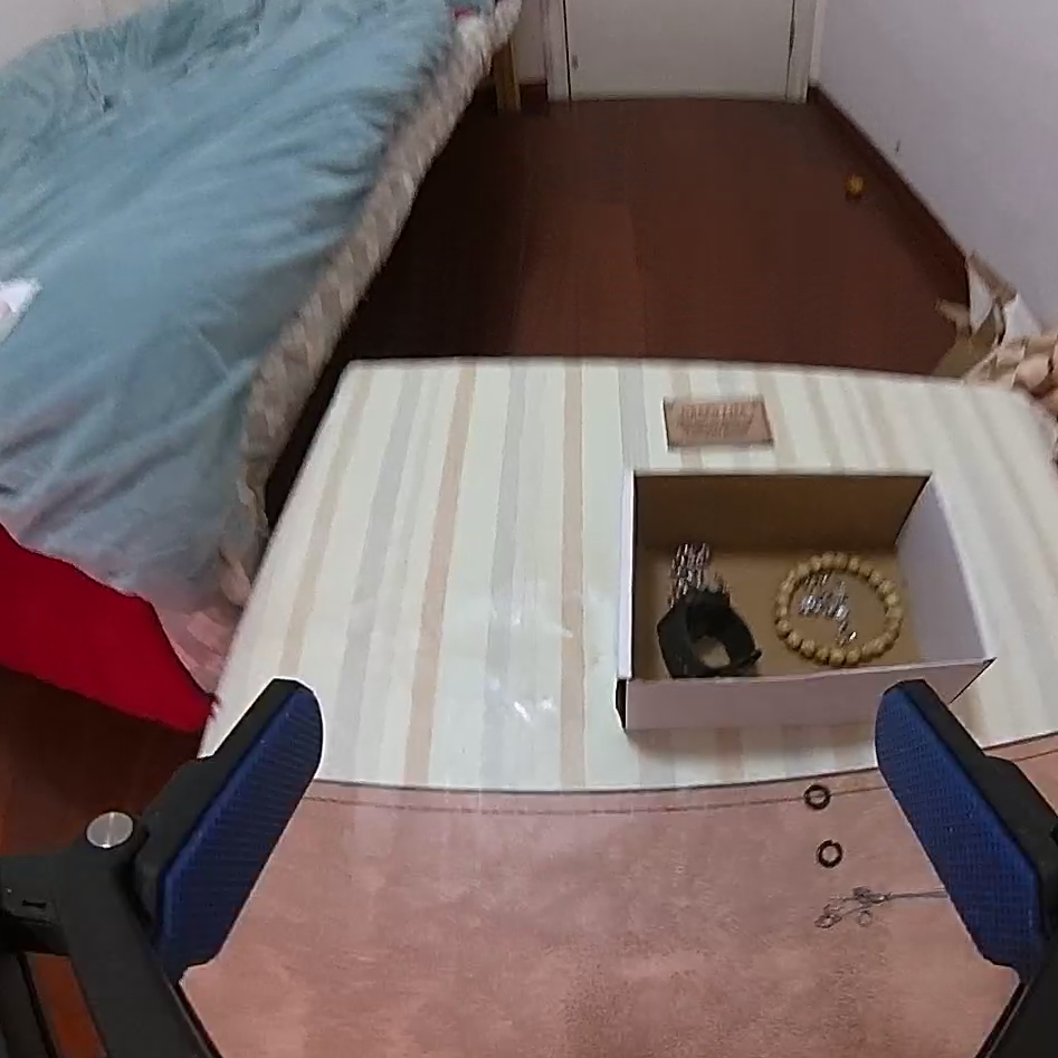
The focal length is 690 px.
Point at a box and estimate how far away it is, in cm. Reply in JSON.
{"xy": [760, 526], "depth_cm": 39.0}
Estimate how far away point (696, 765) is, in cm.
32.7
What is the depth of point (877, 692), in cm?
29.8
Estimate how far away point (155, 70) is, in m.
1.210
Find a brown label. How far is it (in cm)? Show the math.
Pixel: (716, 420)
Opposite edges: (665, 423), (768, 422)
Size in the image = √((768 - 665)² + (423 - 422)²) = 103 px
Real size ≈ 7.4 cm
Depth = focal length × real size / size in the image = 690 × 7.4 / 103 = 49.6 cm
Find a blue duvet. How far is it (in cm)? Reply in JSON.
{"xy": [171, 168], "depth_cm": 56.3}
